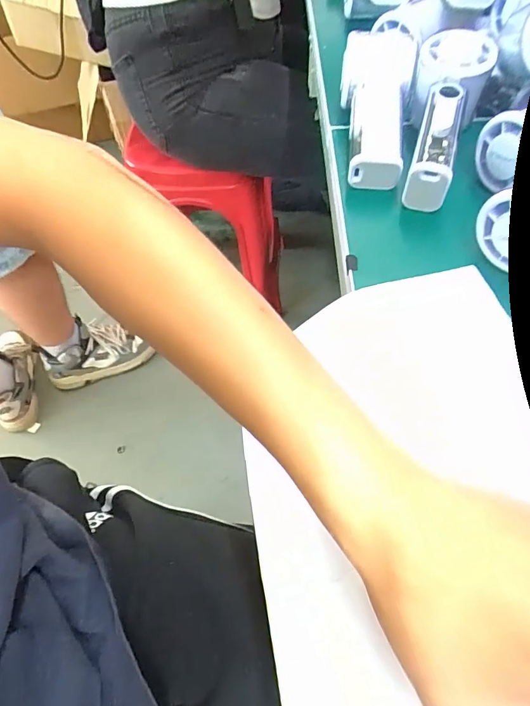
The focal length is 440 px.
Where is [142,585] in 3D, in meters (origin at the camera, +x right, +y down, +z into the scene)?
(-0.093, 0.177, 0.332)

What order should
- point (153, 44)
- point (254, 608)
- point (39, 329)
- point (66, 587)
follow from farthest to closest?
point (39, 329), point (153, 44), point (254, 608), point (66, 587)

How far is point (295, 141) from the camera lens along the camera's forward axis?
0.684m

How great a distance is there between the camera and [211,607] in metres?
0.330

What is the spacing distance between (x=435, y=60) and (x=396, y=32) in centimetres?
6.6

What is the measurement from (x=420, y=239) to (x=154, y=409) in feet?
2.849

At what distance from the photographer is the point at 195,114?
0.706 metres

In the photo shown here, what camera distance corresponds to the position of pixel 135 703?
0.879 feet

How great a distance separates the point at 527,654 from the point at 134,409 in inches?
41.29

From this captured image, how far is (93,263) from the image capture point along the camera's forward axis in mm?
201

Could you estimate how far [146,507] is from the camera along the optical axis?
1.215 ft

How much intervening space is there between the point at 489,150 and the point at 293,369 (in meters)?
0.262

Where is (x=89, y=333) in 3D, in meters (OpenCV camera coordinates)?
(-0.419, -0.046, 1.038)

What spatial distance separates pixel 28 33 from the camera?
3.608 feet

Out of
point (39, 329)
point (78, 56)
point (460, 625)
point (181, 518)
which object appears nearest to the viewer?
point (460, 625)

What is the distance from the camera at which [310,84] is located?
0.618m

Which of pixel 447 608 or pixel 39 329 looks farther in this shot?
pixel 39 329

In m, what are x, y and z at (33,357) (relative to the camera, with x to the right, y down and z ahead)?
(-0.588, 0.010, 1.106)

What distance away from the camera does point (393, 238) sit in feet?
1.155

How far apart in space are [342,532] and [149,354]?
1.017 metres

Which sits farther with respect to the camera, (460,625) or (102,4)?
(102,4)

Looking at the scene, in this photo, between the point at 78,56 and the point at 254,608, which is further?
the point at 78,56

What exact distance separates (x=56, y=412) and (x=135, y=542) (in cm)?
82.4
